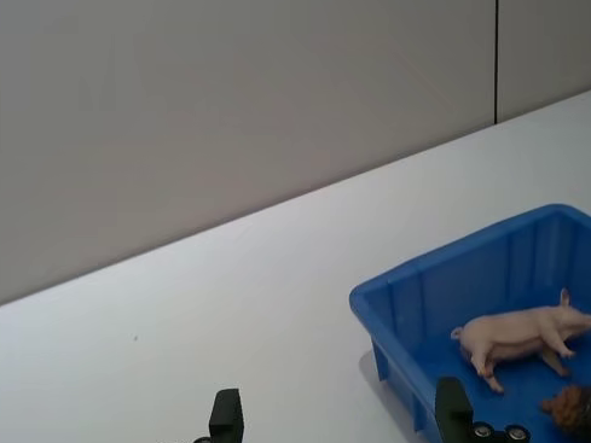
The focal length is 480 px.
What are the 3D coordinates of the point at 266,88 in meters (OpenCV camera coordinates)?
(-0.030, -0.139, 0.507)

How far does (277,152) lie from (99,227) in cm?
20.8

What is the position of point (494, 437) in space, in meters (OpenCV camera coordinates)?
(0.066, 0.071, 0.151)

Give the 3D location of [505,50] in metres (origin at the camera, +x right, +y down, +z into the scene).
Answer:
(0.261, -0.213, 0.586)

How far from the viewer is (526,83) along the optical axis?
621 mm

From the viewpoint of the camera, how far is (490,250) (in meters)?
0.33

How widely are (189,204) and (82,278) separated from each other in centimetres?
13.6

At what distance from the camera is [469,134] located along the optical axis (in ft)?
2.00

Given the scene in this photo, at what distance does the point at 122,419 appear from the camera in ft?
1.14

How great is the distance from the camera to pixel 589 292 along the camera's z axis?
0.33 metres

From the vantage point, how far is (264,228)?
52.3 cm

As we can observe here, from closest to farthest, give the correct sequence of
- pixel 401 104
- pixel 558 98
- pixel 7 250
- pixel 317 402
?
pixel 317 402
pixel 7 250
pixel 401 104
pixel 558 98

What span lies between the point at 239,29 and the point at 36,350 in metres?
0.35

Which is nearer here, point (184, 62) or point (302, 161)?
point (184, 62)

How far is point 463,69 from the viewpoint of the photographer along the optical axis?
1.904 feet

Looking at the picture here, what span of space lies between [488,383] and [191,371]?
22.0cm

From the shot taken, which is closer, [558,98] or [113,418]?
[113,418]

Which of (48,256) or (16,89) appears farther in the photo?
(48,256)

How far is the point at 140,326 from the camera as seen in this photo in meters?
0.43

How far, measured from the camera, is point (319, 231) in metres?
0.50

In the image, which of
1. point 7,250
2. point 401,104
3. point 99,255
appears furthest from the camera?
point 401,104

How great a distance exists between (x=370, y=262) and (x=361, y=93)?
0.21 metres

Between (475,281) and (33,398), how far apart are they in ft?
1.17
